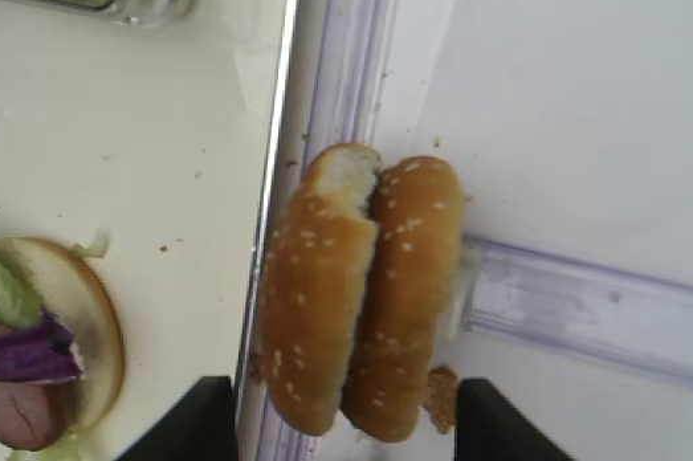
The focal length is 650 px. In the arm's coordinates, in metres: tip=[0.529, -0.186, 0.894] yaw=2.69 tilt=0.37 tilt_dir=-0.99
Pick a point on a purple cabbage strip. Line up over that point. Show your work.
Purple cabbage strip: pixel (32, 355)
Where the gripper would land: (401, 349)
Error right in the image ≈ -0.141 m
Error up in the image ≈ -0.027 m
Image right, in the arm's axes = (cos(yaw), sin(yaw)) = (cos(2.69), sin(2.69)) = (-0.900, 0.436)
Image up, in the arm's axes = (-sin(yaw), cos(yaw)) = (-0.436, -0.900)
Move = error right * image right + error up * image up = -0.141 * (-0.900, 0.436) + (-0.027) * (-0.436, -0.900) = (0.139, -0.037) m
New position = tip + move = (0.529, -0.186) + (0.139, -0.037) = (0.668, -0.223) m
Distance to move = sqrt(0.139^2 + (-0.037)^2) = 0.144 m
Lined up to begin with (within 0.02 m)? 0.144 >= 0.02, so no
